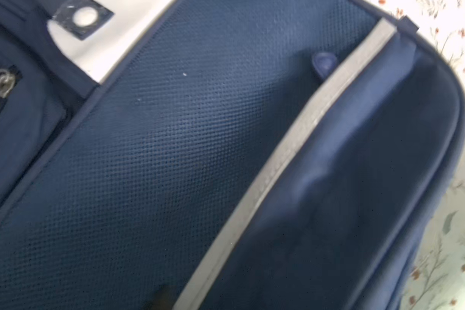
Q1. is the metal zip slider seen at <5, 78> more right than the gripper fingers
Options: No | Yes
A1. No

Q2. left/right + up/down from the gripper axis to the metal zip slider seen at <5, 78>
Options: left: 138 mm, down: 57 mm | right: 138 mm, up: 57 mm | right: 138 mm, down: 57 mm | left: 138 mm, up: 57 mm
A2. left: 138 mm, up: 57 mm

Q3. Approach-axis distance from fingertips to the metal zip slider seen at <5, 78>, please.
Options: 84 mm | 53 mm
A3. 84 mm

